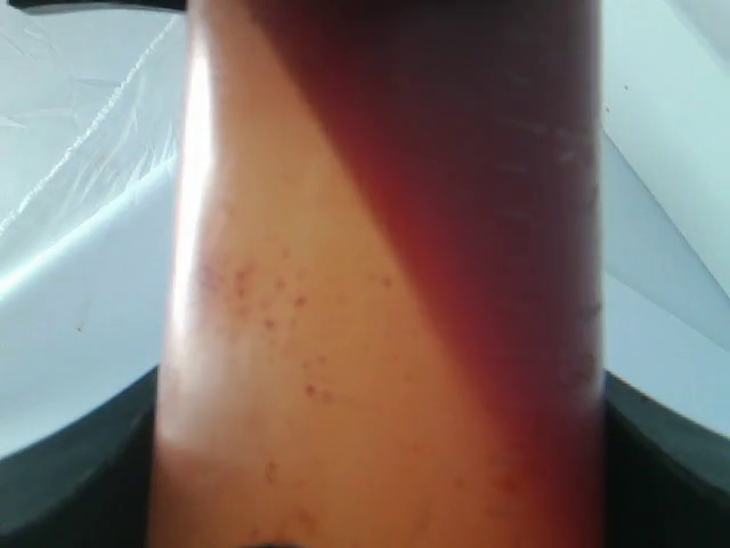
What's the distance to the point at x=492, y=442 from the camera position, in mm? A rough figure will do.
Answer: Close to 69 millimeters.
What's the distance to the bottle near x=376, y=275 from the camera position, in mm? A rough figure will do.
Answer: Close to 69 millimeters.
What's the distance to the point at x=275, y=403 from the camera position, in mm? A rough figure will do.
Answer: Close to 69 millimeters.
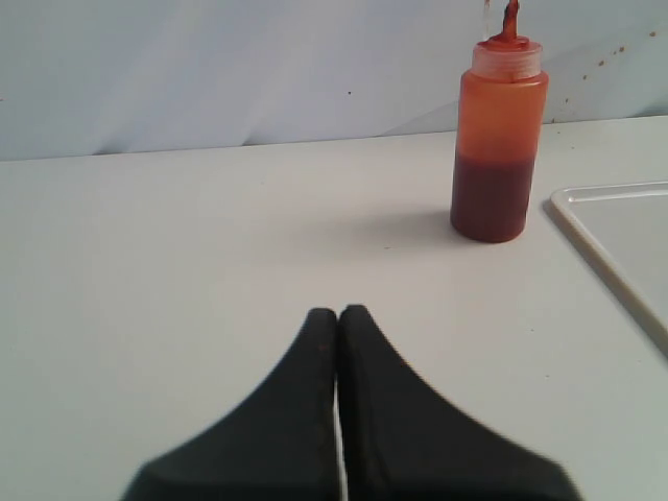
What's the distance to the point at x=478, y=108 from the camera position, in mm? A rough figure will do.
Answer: Close to 416 millimeters.
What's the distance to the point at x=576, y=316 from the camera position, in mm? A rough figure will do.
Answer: Close to 375 millimeters.
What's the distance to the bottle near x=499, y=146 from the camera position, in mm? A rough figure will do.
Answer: Close to 422 millimeters.
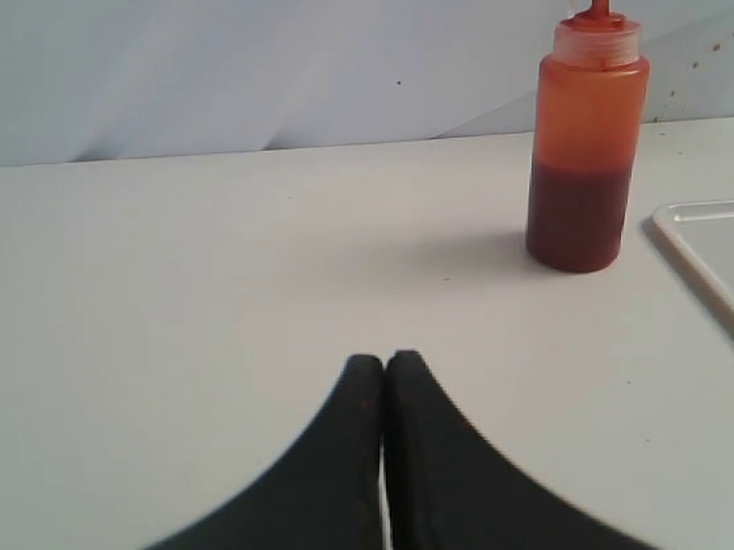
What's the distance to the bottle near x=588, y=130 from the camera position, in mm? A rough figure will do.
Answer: Close to 410 millimeters.
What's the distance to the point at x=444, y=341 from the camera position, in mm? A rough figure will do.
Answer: Close to 403 millimeters.
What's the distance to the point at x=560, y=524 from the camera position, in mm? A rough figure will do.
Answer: Close to 67 millimeters.
